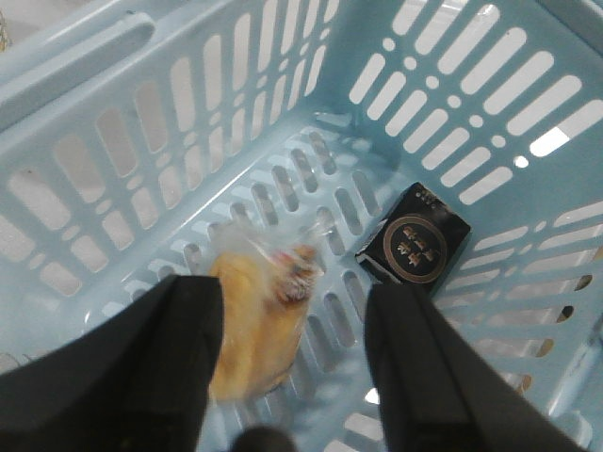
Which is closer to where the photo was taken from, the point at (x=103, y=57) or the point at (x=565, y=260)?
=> The point at (x=103, y=57).
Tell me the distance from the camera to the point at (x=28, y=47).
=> Around 14.7 centimeters.
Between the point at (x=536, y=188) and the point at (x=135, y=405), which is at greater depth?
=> The point at (x=536, y=188).
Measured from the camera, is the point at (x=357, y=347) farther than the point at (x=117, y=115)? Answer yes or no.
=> Yes.
